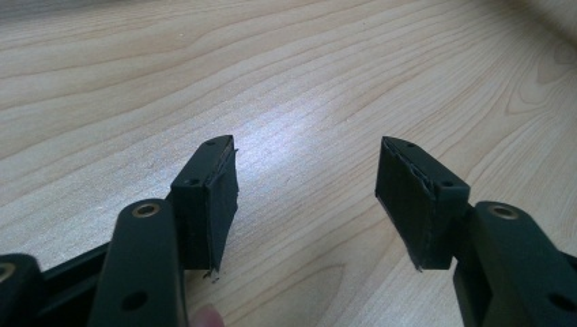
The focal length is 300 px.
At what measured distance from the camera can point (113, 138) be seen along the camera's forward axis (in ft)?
0.368

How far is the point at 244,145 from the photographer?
0.130 m

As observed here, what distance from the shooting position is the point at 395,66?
0.622 feet

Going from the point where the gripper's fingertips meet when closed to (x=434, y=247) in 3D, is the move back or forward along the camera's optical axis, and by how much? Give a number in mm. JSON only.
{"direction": "back", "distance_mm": 29}

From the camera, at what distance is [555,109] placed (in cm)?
23.7

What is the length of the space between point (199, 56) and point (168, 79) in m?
0.021

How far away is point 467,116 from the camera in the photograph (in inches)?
7.59

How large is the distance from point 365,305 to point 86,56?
15.3 cm

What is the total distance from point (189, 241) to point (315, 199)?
0.219ft

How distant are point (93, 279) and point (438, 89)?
0.207m

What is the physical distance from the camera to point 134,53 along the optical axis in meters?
0.130

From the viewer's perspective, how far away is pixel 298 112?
5.80 inches

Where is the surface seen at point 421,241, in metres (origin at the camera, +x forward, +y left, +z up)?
(0.081, -0.036, -0.022)

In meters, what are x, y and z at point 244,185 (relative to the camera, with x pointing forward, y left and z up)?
(0.122, 0.018, -0.009)

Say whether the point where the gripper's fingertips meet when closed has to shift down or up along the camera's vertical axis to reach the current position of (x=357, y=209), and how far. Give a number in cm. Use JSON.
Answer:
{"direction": "down", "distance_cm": 2.6}

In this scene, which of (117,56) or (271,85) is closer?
(117,56)

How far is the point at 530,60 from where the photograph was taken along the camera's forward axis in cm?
25.8

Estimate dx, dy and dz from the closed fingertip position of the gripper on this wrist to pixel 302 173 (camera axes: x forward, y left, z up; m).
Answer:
(0.026, -0.002, -0.009)

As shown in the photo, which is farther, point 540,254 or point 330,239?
point 330,239

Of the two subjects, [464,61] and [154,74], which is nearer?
[154,74]

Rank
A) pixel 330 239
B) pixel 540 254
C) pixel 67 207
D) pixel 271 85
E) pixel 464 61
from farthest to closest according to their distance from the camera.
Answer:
pixel 464 61 → pixel 271 85 → pixel 330 239 → pixel 67 207 → pixel 540 254

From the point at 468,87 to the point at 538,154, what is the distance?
2.57 inches

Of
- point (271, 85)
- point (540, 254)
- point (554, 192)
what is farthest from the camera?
point (554, 192)

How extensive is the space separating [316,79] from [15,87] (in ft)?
0.420

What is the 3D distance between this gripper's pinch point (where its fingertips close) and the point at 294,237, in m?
0.037

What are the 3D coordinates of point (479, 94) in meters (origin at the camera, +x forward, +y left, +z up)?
(0.209, -0.136, 0.049)

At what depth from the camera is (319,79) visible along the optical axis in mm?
161
